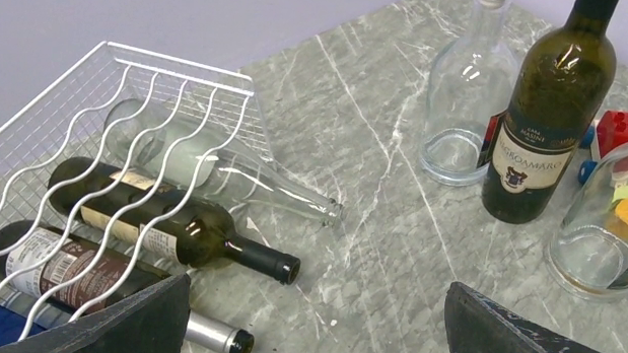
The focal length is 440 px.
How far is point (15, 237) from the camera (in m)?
0.44
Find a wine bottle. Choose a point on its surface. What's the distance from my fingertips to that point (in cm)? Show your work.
Where the fingertips would meet: pixel (316, 286), depth: about 14.9 cm
Wine bottle: pixel (570, 60), depth: about 34.3 cm
Forward = object depth - fingertip depth = 34.3 - 14.9 = 19.4 cm
Right of the fingertips: about 19.3 cm
Down from the fingertips: about -15.6 cm
Straight-line distance = sqrt(forward^2 + right^2 + down^2) = sqrt(19.4^2 + 19.3^2 + (-15.6)^2) = 31.5 cm
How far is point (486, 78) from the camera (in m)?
0.43
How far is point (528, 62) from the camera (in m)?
0.38
